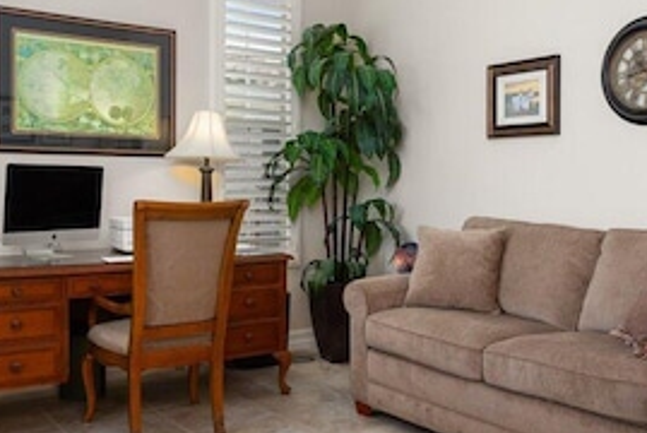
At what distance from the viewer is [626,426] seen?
8.26ft

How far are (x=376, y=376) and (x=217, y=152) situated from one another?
5.18ft

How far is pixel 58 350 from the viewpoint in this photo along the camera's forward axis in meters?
3.46

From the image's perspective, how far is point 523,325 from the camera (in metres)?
3.34

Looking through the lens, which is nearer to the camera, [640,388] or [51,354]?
[640,388]

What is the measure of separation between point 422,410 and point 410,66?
239 cm

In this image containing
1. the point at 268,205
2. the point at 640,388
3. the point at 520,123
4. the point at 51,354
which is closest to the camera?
the point at 640,388

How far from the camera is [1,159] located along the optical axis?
4127mm

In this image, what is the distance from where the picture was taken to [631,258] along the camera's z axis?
3.20m

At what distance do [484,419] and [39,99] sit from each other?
287 cm

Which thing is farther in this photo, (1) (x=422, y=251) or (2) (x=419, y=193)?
(2) (x=419, y=193)

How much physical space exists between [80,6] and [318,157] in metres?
1.61

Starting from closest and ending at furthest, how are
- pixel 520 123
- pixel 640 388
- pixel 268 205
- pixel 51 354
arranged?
pixel 640 388, pixel 51 354, pixel 520 123, pixel 268 205

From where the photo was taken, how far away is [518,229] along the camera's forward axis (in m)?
3.82

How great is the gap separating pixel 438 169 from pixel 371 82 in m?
0.68

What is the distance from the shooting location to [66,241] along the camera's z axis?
4256 mm

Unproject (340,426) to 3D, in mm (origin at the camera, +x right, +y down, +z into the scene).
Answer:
(89, 1014, 3629)

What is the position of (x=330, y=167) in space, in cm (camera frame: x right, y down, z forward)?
(6, -31, 473)

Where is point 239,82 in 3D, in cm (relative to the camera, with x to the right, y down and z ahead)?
(-53, -86, 493)

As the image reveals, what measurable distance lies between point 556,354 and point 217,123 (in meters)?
2.43

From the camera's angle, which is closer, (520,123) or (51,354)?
(51,354)

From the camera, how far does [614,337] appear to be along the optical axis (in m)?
2.94

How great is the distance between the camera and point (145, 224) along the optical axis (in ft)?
10.4
